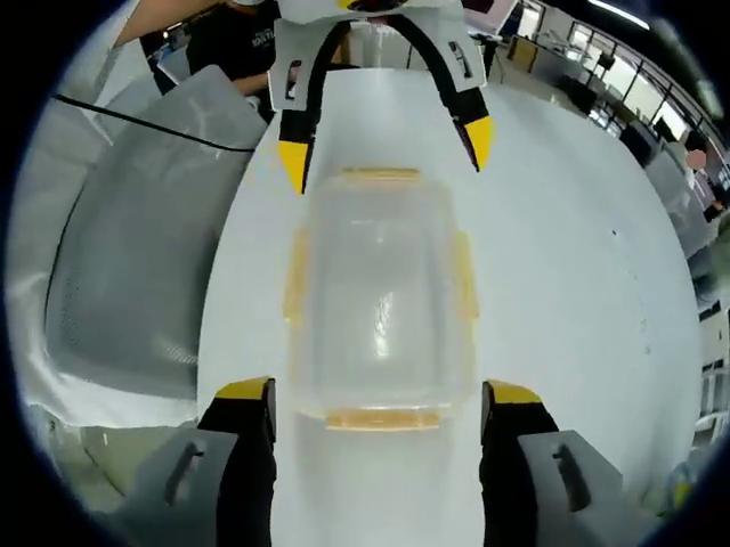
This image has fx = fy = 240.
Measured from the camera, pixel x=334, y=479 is 153 mm away.
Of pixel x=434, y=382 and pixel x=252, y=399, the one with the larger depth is pixel x=434, y=382.
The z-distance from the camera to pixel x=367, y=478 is 155 mm.
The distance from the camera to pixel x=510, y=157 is 302 mm.
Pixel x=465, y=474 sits 152 mm from the camera.
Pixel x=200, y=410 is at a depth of 170 mm.
